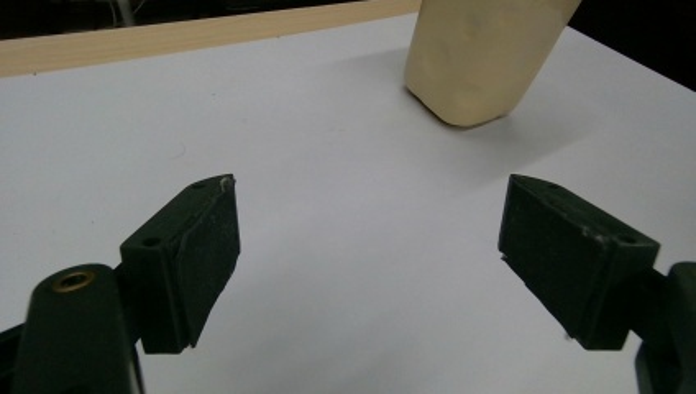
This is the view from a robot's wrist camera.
Estimate the camera's range to the cream cup. I need it in centimetres. If something is missing from the image, reply "unknown".
Answer:
23.9 cm.
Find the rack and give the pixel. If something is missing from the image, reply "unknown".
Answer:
unknown
